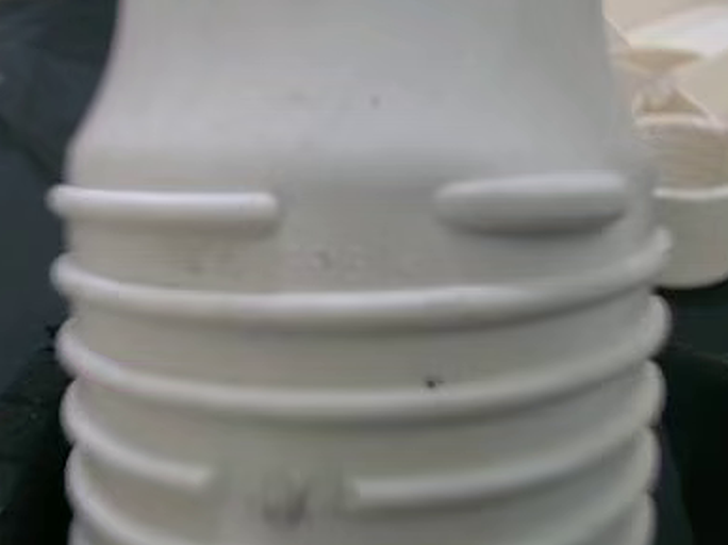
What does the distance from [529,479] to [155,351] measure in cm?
3.0

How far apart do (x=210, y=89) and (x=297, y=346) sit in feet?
0.071

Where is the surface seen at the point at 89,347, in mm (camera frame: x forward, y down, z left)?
(65, 6, 23)

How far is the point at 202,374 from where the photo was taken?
5.9 centimetres

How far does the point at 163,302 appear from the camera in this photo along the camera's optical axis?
0.195ft

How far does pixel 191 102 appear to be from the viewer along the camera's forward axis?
2.41 inches

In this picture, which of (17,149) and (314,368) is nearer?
(314,368)

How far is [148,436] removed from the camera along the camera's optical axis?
0.061 metres

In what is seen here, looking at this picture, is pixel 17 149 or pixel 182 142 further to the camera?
pixel 17 149

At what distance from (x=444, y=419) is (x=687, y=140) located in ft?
0.694

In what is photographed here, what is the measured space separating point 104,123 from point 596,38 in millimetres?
45

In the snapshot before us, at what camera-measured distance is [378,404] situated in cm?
5.5

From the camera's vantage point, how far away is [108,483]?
0.209 ft

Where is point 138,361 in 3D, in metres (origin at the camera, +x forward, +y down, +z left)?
(0.061, 0.007, 0.018)

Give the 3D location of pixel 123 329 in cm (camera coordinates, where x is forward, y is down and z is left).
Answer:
(6.2, 0.5, 1.9)

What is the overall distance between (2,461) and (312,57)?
0.043 m

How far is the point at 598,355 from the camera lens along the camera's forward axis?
0.199 ft

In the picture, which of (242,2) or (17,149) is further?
(17,149)

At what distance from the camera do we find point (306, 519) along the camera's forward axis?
2.27 inches

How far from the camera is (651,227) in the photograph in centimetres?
6.5

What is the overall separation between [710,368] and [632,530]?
0.082 feet
